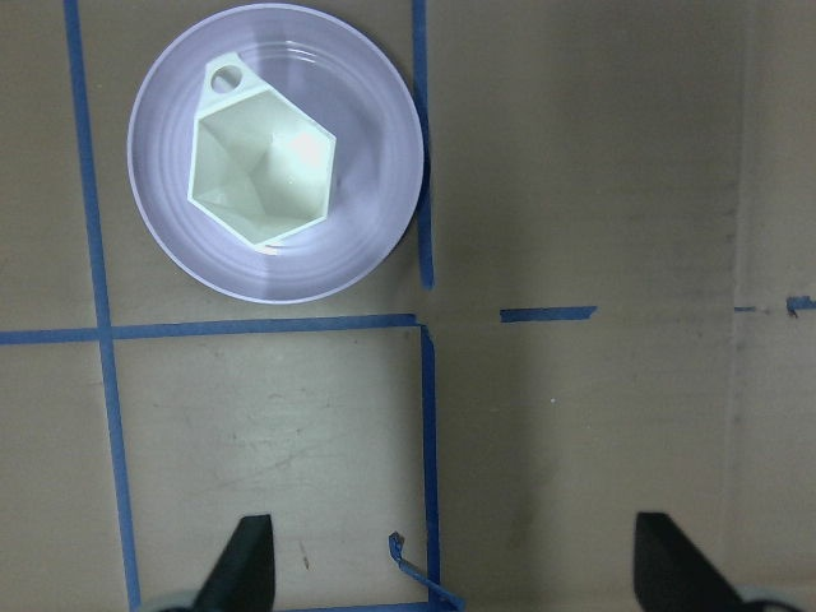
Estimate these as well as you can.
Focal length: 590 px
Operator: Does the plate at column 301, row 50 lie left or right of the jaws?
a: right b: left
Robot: b
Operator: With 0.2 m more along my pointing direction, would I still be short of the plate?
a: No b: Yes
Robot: b
